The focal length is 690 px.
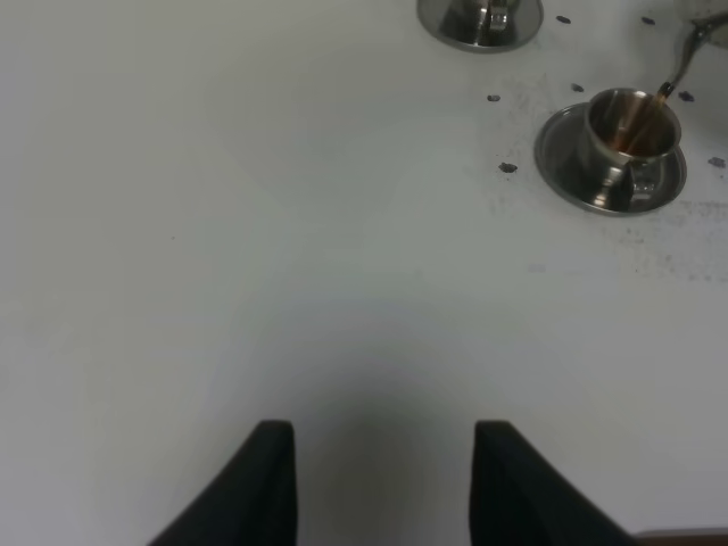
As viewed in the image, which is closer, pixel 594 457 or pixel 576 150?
pixel 594 457

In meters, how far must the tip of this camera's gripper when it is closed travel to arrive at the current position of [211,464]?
0.241

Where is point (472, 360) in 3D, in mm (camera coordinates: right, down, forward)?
(56, 45, 379)

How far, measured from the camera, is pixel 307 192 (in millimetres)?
431

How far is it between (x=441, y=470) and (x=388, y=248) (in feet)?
0.441

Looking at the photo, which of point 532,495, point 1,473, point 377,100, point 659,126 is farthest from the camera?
point 377,100

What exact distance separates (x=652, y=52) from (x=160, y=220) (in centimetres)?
37.4

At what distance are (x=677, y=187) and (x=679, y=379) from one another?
0.427 ft

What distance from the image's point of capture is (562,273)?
0.411m

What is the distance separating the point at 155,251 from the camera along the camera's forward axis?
1.319 feet

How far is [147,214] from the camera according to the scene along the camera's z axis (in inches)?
16.34

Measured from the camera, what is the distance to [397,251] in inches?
16.24

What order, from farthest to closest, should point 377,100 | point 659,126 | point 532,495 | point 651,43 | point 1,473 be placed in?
point 651,43, point 377,100, point 659,126, point 1,473, point 532,495

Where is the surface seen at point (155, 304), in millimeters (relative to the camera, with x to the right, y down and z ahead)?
(-119, 15, 385)

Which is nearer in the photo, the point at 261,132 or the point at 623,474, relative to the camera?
the point at 623,474

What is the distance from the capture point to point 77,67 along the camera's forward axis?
474mm

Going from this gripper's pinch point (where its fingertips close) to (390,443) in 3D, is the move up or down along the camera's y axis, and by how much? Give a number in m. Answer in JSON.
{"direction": "down", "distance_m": 0.055}

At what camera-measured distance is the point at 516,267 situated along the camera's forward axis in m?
0.412

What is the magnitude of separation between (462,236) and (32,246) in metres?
0.251

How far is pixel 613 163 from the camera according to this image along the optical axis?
16.37 inches

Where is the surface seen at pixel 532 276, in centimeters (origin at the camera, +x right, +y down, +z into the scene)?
(9.6, 0.0, 40.9)

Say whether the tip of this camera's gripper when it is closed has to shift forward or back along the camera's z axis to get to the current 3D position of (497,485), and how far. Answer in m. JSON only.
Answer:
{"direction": "back", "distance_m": 0.021}

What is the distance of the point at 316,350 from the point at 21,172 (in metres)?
0.217

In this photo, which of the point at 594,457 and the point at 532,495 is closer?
the point at 532,495

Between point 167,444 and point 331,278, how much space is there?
126 millimetres

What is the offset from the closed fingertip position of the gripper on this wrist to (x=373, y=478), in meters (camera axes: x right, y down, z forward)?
(-0.002, 0.070, 0.220)

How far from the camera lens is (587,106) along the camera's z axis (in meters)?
0.429
